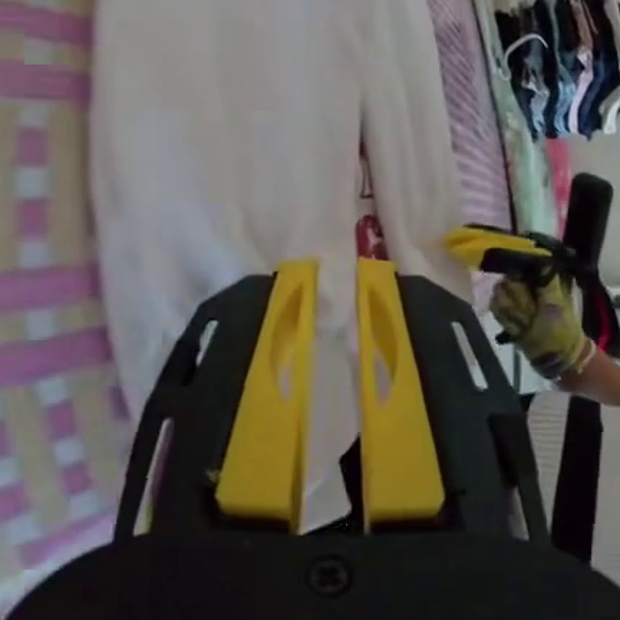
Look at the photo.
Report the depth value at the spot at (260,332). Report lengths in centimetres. 9.6
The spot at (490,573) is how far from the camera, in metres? 0.048
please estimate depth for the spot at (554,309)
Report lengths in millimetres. 365
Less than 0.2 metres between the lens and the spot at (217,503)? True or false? True.
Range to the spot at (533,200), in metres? 0.756
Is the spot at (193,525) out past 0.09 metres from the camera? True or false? False.
